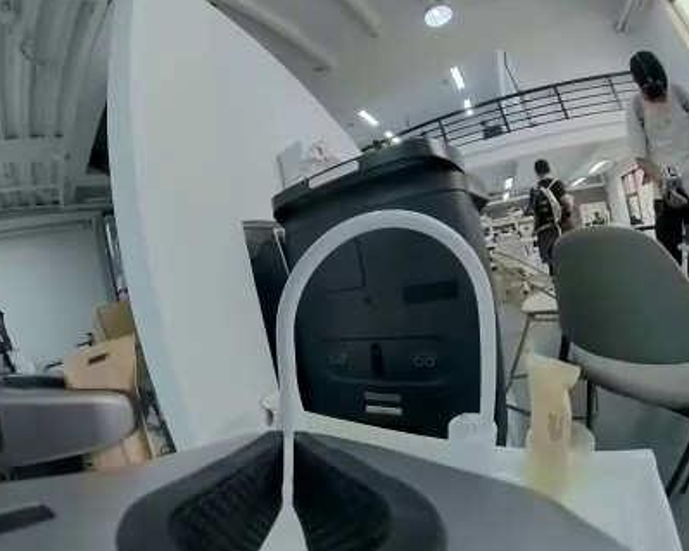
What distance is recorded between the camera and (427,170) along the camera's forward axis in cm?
57.2

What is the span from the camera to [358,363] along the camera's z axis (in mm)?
666

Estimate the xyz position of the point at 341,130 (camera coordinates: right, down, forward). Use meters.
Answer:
(0.008, -1.918, 3.301)

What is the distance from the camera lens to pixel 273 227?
1.088 metres

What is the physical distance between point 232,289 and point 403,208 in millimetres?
422

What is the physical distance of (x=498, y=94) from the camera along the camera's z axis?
4744mm

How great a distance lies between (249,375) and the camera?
53.7 centimetres

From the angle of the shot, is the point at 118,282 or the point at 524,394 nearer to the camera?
the point at 524,394

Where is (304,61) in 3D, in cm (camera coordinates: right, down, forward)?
(-58.4, -421.5, 440.0)

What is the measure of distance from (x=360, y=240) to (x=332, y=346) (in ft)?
0.957

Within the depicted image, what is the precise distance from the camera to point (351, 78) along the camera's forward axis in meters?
4.902

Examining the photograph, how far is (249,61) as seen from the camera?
1940 millimetres

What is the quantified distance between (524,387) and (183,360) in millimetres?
1655

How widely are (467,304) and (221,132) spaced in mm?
701

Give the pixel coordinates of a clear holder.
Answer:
[549,429]

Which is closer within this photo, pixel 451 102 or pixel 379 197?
pixel 379 197

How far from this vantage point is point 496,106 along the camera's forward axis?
4.669m

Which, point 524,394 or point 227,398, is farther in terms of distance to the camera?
point 524,394
